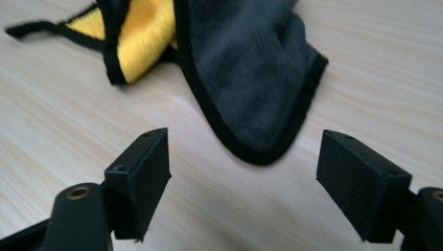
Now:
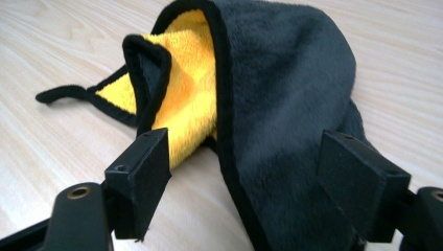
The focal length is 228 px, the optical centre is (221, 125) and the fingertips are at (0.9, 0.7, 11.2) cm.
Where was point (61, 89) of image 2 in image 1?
[30, 25]
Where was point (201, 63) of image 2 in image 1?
out of view
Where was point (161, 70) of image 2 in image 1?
out of view
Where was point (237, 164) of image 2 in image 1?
[196, 63]
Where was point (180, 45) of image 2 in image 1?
out of view
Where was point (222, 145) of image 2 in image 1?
[181, 49]
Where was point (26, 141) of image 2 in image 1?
[1, 69]
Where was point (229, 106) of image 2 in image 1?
[185, 11]
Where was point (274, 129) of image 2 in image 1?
[226, 35]
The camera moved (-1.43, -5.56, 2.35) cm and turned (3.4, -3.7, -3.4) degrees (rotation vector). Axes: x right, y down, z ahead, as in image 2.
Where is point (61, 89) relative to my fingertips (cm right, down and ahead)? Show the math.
Same point in image 1: (30, 25)
Lens distortion: small
Without the rotation = (30, 25) rotated by (-3.4, 3.7, 3.4) degrees = (63, 35)
Parallax in y = 35 - 89 = -54 px
Pixels from centre = 35 - 125 = -90 px
Depth = (focal length * move down - pixels from centre * move ahead) / parallax = (228 * (-5.56) - (-90) * 2.35) / (-54) = (-1267.68 - (-211.5)) / (-54) = -1056.18 / (-54) = 19.6 cm
Right of the camera = (x - centre x) * depth / focal length = (61 - 221) * 19.6 / 228 = -13.8 cm
Down from the camera = (y - centre y) * depth / focal length = (89 - 125) * 19.6 / 228 = -3.1 cm
Offset = (right, down, depth) - fingertips = (-13.8, -3.1, 19.6) - (0.9, 0.7, 11.2) = (-14.7, -3.8, 8.4) cm
Between the fingers? no
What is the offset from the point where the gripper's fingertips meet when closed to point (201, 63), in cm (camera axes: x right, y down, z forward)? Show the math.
Same point in image 1: out of view, so can't triangulate
Depth by eye ~ 18.3 cm
Right of the camera = (x - centre x) * depth / focal length = (201 - 221) * 18.3 / 228 = -1.6 cm
Down from the camera = (y - centre y) * depth / focal length = (63 - 125) * 18.3 / 228 = -5.0 cm
Offset = (right, down, depth) - fingertips = (-1.6, -5.0, 18.3) - (0.9, 0.7, 11.2) = (-2.5, -5.7, 7.1) cm
Between the fingers? no
